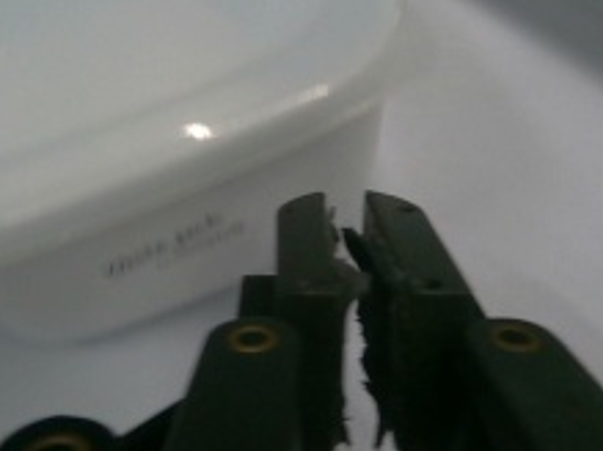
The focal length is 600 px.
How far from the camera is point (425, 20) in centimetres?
19.4

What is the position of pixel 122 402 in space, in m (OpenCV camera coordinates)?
(-0.042, 0.042, 0.142)

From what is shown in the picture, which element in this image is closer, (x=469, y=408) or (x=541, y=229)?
(x=469, y=408)

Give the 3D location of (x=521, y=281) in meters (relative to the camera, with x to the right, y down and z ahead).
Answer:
(0.055, 0.014, 0.150)

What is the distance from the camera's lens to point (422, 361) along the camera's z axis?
79 mm

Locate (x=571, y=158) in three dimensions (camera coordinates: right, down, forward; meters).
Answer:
(0.075, -0.019, 0.166)

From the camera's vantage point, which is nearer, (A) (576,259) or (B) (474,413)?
(B) (474,413)

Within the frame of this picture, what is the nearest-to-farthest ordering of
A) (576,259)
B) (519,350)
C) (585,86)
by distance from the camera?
1. (519,350)
2. (576,259)
3. (585,86)

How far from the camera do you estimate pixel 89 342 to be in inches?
5.91

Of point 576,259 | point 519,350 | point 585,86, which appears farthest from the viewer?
point 585,86

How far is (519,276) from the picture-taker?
0.151 meters

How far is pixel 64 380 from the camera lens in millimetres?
146

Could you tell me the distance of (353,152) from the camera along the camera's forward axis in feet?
0.560

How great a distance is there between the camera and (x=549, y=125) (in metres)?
0.171

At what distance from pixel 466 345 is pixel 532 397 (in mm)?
12

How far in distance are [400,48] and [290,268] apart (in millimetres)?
125

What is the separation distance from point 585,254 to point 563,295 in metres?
0.013

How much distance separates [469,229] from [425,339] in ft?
0.279

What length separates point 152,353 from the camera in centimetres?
14.8

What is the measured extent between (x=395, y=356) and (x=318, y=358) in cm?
1.0

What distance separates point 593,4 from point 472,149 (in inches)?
2.84

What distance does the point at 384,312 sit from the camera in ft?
0.273
